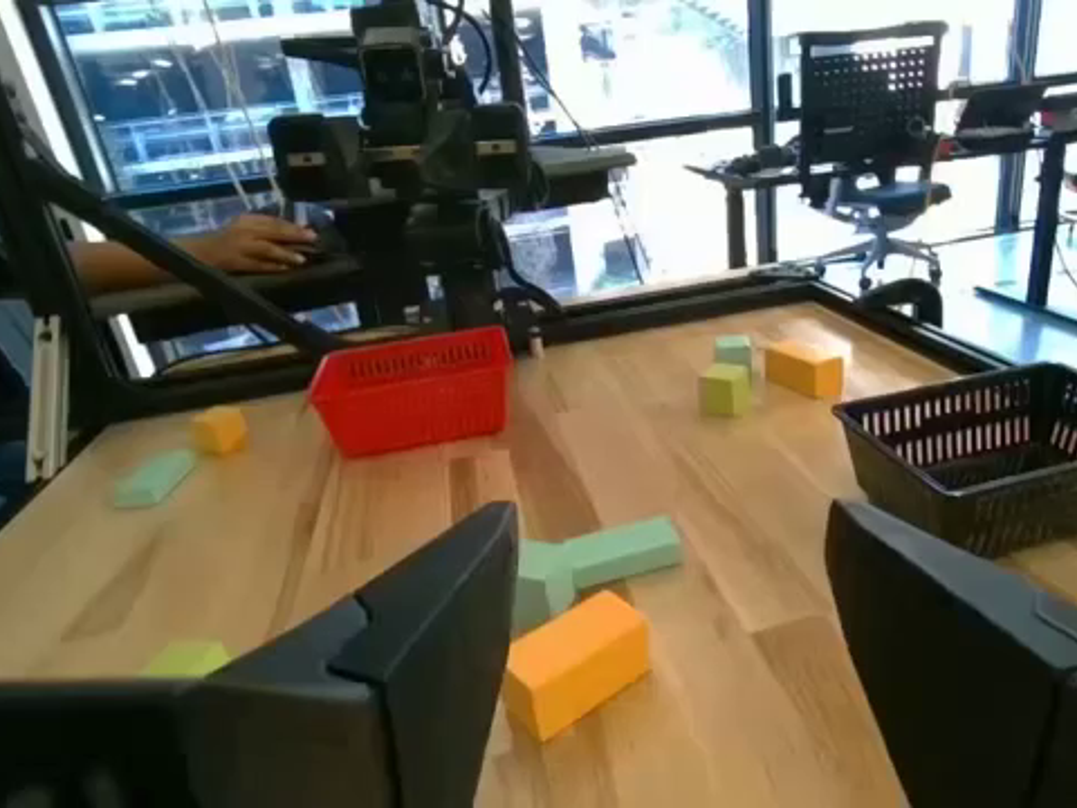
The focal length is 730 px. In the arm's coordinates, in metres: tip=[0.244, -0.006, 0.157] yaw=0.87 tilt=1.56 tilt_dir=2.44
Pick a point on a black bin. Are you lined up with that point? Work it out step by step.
Black bin: at (1010, 427)
Where the gripper would land, going straight down: below the picture
Error right in the picture: about 0.228 m
Error up in the picture: about 0.328 m
Picture right, in the arm's axes = (cos(yaw), sin(yaw)) = (cos(0.87), sin(0.87)) = (0.645, 0.764)
Picture up, in the arm's axes = (-sin(yaw), cos(yaw)) = (-0.764, 0.645)
Move = error right * picture right + error up * picture up = 0.228 * (0.645, 0.764) + 0.328 * (-0.764, 0.645) = (-0.104, 0.386) m
Target = tip + move = (0.244, -0.006) + (-0.104, 0.386) = (0.140, 0.380) m
Length of the move = sqrt((-0.104)^2 + 0.386^2) = 0.400 m
Lined up (within 0.02 m)? 0.400 >= 0.02, so no
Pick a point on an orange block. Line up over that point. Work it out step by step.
Orange block: at (582, 654)
Where the gripper would land, going straight down: below the picture
Error right in the picture: about -0.038 m
Error up in the picture: about 0.146 m
Picture right, in the arm's axes = (cos(yaw), sin(yaw)) = (cos(0.87), sin(0.87)) = (0.645, 0.764)
Picture up, in the arm's axes = (-sin(yaw), cos(yaw)) = (-0.764, 0.645)
Move = error right * picture right + error up * picture up = -0.038 * (0.645, 0.764) + 0.146 * (-0.764, 0.645) = (-0.136, 0.065) m
Target = tip + move = (0.244, -0.006) + (-0.136, 0.065) = (0.108, 0.059) m
Length of the move = sqrt((-0.136)^2 + 0.065^2) = 0.151 m
Lined up already (within 0.02 m)? 0.151 >= 0.02, so no
